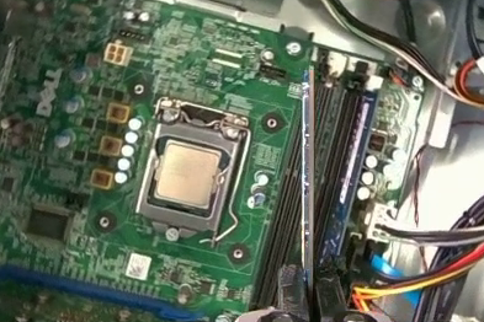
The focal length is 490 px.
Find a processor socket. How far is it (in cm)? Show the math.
Location: (200, 145)
Edges: (177, 228), (206, 109)
Apparent size = √((206 − 177)² + (228 − 109)²) = 122 px
Actual size ≈ 6.7 cm
Distance from the camera = focal length × actual size ÷ apparent size = 490 × 6.7 ÷ 122 = 26.9 cm
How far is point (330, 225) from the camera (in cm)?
26.1
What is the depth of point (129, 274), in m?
0.266
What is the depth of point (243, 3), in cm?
25.7
